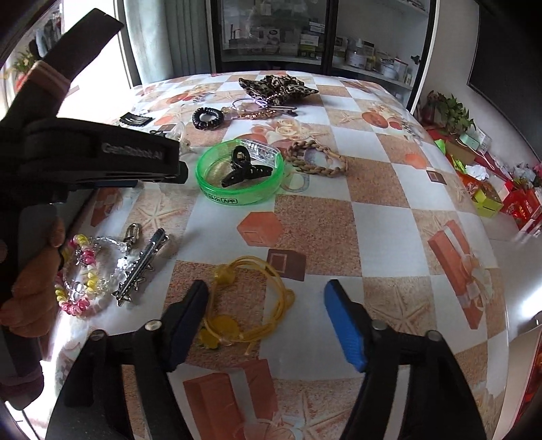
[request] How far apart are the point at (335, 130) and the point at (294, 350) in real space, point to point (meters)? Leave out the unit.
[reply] 0.239
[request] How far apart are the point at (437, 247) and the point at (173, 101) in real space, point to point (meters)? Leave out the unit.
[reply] 0.444
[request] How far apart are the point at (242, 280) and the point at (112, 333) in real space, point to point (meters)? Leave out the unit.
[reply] 0.102
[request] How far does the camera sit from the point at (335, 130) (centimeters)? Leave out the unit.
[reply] 22.6
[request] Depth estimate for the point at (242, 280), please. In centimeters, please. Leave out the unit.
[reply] 12.7
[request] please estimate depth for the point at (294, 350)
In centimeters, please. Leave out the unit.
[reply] 10.3
